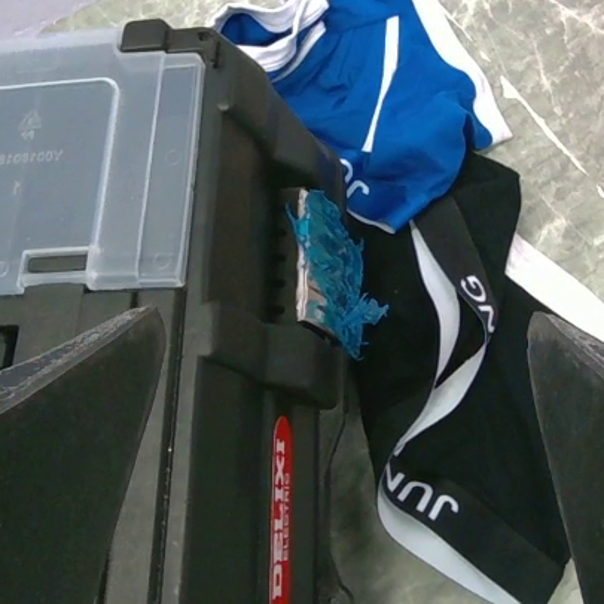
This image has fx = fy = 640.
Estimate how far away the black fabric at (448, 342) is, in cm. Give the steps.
Physical size ≈ 21.3 cm
Edges: (434, 204), (471, 563)
Size in pixels = √((471 - 434)² + (563 - 204)²) = 361 px
Distance from the camera = focal length × physical size / size in pixels = 640 × 21.3 / 361 = 37.8 cm
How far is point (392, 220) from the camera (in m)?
0.401
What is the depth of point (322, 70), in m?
0.501
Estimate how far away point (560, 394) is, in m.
0.125
